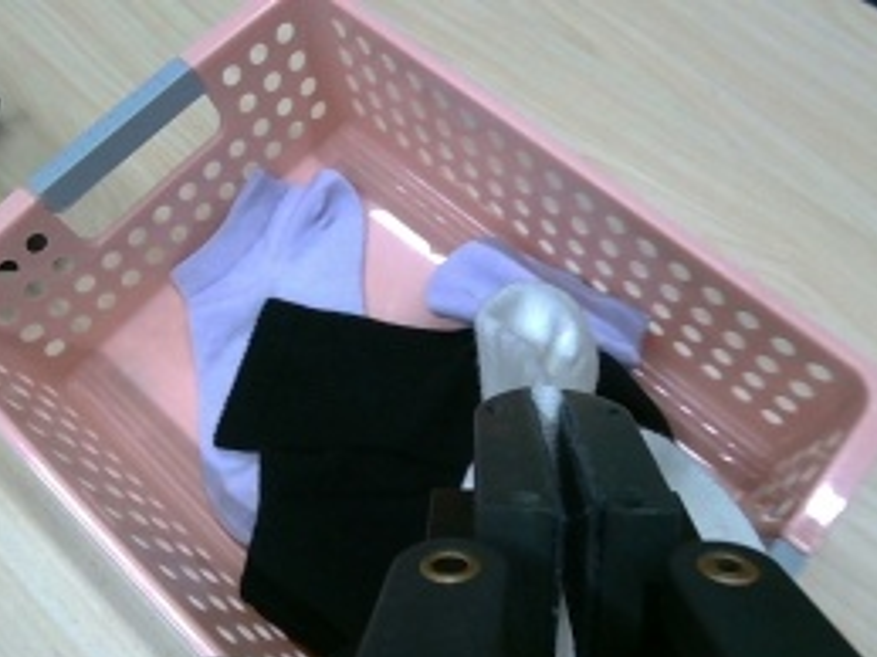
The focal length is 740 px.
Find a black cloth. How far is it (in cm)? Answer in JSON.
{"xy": [350, 401], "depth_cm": 31.3}
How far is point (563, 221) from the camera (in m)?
0.300
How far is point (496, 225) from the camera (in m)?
0.343
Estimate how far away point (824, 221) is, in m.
0.349
